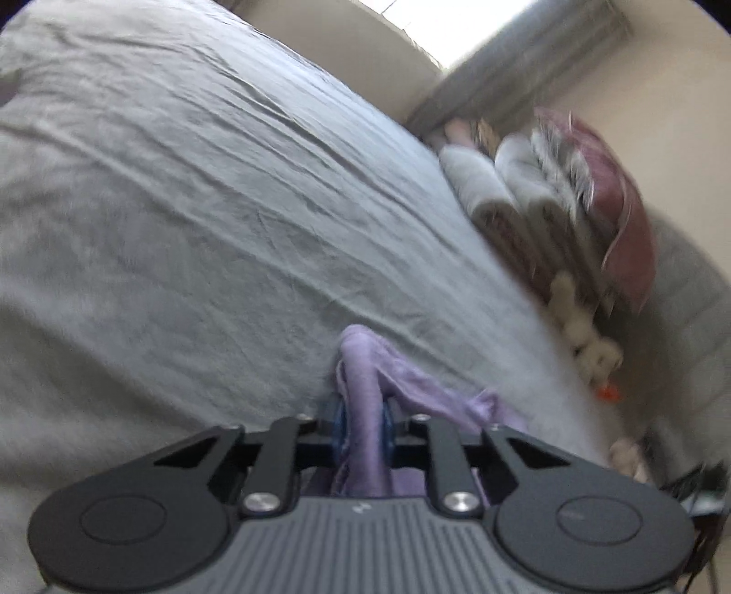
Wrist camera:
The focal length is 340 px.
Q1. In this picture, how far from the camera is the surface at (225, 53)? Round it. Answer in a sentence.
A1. Along the camera's viewing axis, the surface at (225, 53) is 45 centimeters out.

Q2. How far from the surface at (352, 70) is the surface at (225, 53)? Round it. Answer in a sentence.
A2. The direct distance between the surface at (225, 53) and the surface at (352, 70) works out to 186 centimeters.

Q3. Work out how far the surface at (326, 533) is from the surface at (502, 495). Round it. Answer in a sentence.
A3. The 3D distance between the surface at (326, 533) and the surface at (502, 495) comes to 4 centimeters.

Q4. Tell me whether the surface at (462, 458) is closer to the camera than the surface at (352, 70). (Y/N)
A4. Y.

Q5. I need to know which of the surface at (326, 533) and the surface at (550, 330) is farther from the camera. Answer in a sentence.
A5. Comparing how far the surface at (326, 533) and the surface at (550, 330) are from the camera, the farther is the surface at (550, 330).

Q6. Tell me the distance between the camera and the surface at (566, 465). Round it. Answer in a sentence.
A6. Measured from the camera, the surface at (566, 465) is 7 centimeters away.

